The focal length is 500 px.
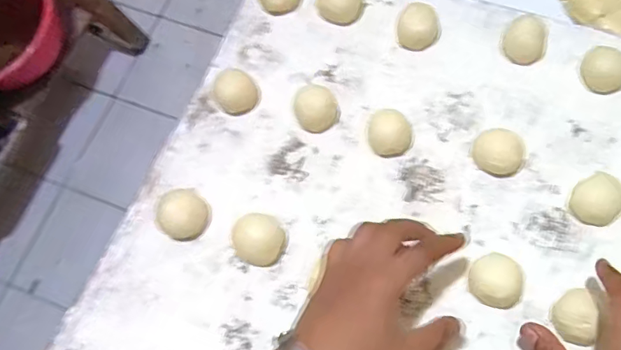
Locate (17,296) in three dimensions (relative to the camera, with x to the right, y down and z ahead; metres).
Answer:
(-0.823, 0.348, 1.601)

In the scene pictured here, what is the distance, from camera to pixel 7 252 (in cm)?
164.9

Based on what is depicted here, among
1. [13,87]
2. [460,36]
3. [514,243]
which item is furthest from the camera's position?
[13,87]

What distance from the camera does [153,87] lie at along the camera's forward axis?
73.03 inches

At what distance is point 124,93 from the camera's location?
1.803 metres

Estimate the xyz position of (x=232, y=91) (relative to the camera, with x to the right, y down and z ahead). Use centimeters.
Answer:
(-8.0, -9.1, 56.2)

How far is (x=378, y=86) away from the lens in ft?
1.788

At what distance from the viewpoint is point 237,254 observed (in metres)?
0.516

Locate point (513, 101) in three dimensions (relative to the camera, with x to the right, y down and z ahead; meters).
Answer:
(0.217, -0.078, 0.507)

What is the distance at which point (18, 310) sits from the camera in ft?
5.260

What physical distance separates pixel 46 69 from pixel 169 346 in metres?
1.243

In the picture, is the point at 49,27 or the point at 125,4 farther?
the point at 125,4

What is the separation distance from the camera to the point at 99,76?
5.802 feet

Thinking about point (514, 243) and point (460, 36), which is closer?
point (514, 243)

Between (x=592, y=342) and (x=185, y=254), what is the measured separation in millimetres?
393

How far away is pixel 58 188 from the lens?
66.72 inches

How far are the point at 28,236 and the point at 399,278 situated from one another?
61.95 inches

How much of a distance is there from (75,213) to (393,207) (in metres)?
1.399

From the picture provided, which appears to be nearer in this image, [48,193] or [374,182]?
[374,182]

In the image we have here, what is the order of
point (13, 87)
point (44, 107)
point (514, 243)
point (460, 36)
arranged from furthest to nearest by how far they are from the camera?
1. point (44, 107)
2. point (13, 87)
3. point (460, 36)
4. point (514, 243)

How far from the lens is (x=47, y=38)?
1431 millimetres

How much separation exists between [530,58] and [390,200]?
218 mm

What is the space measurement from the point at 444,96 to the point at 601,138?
169mm
